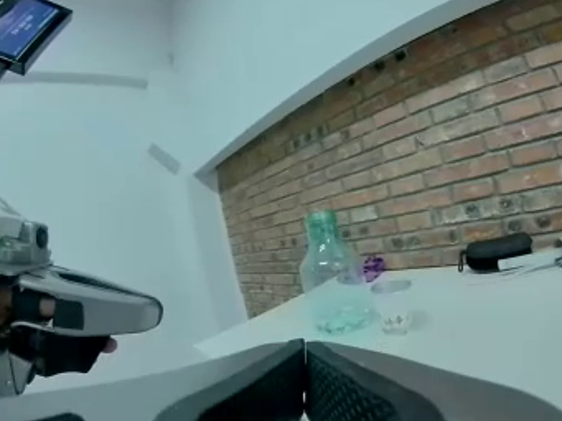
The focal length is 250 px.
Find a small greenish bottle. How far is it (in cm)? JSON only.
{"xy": [337, 293], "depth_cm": 44.0}
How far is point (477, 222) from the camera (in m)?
0.607
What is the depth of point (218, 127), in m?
1.164
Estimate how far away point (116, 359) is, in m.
1.077
